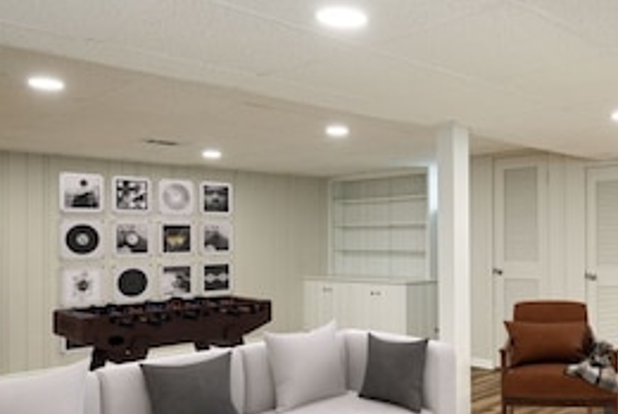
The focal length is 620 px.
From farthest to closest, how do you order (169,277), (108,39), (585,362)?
(169,277) → (585,362) → (108,39)

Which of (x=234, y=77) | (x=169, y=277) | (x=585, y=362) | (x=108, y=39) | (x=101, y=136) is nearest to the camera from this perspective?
(x=108, y=39)

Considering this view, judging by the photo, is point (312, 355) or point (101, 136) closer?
point (312, 355)

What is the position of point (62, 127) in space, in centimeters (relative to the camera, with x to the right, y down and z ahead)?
(-181, -61, 553)

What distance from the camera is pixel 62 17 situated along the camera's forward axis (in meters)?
2.45

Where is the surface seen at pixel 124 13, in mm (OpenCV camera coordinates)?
(-586, -661, 2375)

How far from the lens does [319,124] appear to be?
504cm

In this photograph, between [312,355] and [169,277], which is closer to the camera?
[312,355]

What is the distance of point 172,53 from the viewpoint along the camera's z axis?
2832 mm

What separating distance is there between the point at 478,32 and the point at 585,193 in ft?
12.6

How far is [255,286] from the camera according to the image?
8.53m

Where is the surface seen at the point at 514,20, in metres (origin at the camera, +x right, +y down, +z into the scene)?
(0.73, -0.66, 2.10)

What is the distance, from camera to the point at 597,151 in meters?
4.84

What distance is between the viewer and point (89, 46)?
2797mm

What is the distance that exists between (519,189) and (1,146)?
4917mm

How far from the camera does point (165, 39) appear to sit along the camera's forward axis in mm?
2637

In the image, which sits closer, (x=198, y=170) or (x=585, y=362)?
(x=585, y=362)

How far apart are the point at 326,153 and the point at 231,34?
418 cm

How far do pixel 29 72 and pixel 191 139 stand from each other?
7.54 ft

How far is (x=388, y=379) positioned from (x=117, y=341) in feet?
10.3

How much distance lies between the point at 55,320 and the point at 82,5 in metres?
4.73

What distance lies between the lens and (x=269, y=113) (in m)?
4.64

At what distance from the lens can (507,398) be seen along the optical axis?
3.87 metres
